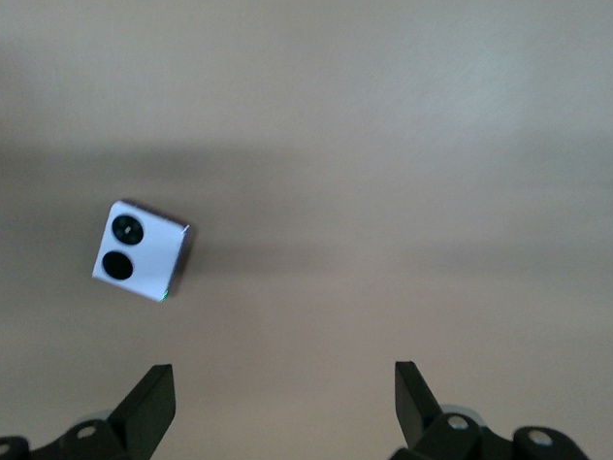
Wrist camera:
(1) What is the distance between the camera and pixel (395, 350)?
Options: 18.8 cm | 40.4 cm
Solution: 40.4 cm
(2) Is the phone seen at (138, 252) less than 20 cm away from where the picture was taken?
Options: No | Yes
Solution: No
(3) What is the depth value of pixel (244, 327)?
Options: 19.4 cm | 40.2 cm | 83.3 cm | 172.8 cm
Solution: 40.2 cm
